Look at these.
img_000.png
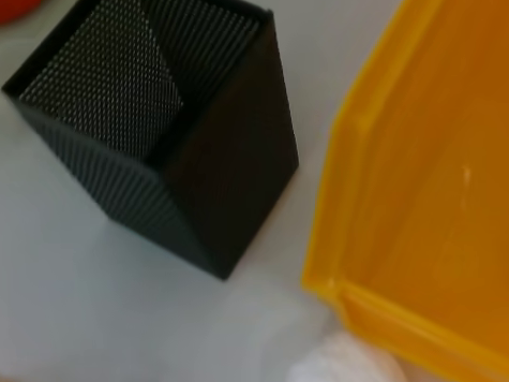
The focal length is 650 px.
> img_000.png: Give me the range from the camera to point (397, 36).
I'd say 20.3 cm.
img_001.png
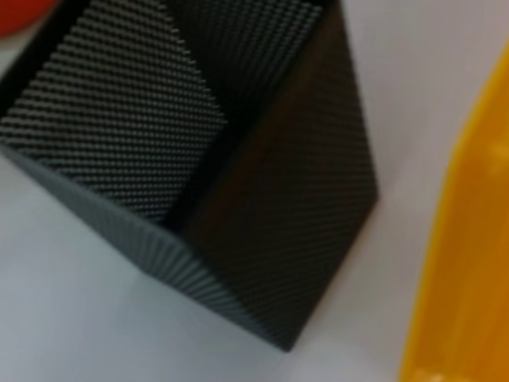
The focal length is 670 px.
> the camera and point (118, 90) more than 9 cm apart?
Yes
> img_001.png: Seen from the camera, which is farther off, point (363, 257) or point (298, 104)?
Farther: point (363, 257)
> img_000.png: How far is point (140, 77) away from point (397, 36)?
Straight line: 13.2 cm.
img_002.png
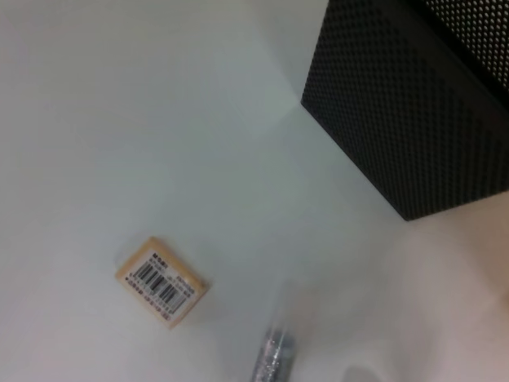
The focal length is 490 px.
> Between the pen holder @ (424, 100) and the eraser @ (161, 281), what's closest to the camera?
The pen holder, by the look of it.
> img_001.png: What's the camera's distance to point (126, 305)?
26.0 cm from the camera.
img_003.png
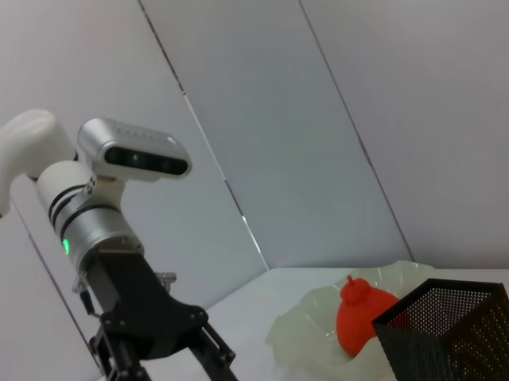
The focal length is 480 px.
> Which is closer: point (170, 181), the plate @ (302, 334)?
The plate @ (302, 334), I think.
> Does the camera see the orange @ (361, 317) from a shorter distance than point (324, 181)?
Yes
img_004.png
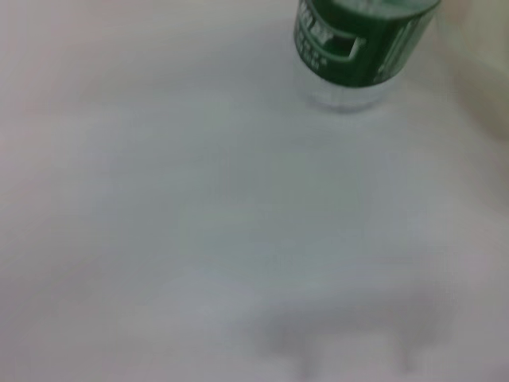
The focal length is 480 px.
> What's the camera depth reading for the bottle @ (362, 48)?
The camera is 20.6 cm from the bottle @ (362, 48).
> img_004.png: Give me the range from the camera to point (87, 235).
I'd say 23.0 cm.
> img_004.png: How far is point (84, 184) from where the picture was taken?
Maybe 23.7 cm.
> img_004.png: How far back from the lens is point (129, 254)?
It's about 22.8 cm away.
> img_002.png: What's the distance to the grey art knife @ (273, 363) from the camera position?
Its depth is about 19.8 cm.
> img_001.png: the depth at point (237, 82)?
Around 23.1 cm.
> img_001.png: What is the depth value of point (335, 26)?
16.4 cm, roughly.
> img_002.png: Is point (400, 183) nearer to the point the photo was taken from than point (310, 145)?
Yes
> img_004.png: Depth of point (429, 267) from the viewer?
Maybe 23.1 cm.
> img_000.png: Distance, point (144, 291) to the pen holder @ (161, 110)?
I'd say 8.8 cm.
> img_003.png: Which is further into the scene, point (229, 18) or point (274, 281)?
Point (274, 281) is farther.
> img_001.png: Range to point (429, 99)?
26.6 cm, roughly.
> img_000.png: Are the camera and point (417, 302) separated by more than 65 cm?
No
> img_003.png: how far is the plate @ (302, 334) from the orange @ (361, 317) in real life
Around 9.9 cm, point to point.
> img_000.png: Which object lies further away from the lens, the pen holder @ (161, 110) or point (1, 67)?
Point (1, 67).
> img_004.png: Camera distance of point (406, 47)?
I'd say 21.1 cm.
